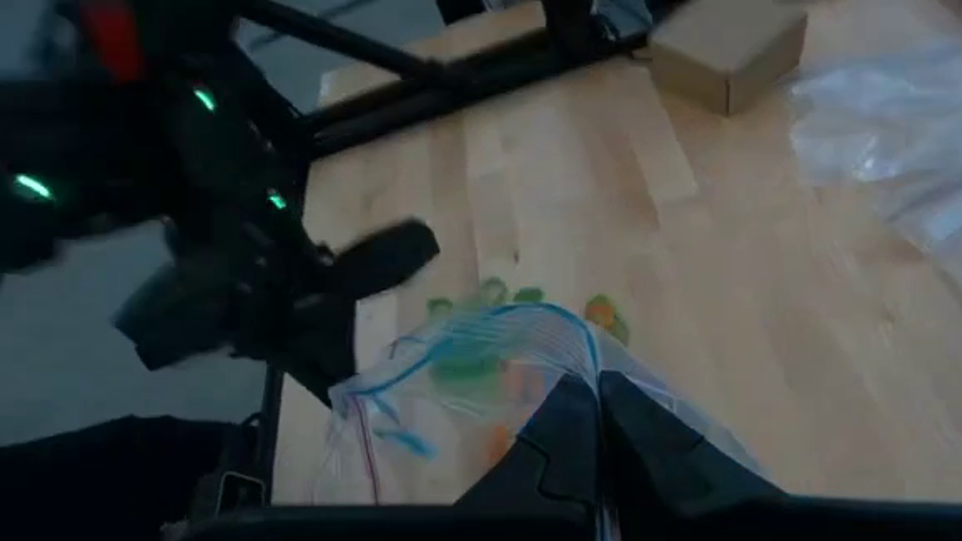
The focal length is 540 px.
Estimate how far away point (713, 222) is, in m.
0.464
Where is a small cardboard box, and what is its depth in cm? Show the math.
Location: (726, 42)
Edges: (651, 57), (799, 57)
Size in pixels = 799 - 651 = 148 px
Actual size ≈ 14.1 cm
Depth = focal length * actual size / size in pixels = 540 * 14.1 / 148 = 51.4 cm
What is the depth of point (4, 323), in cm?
182.7
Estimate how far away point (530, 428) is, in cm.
7.7
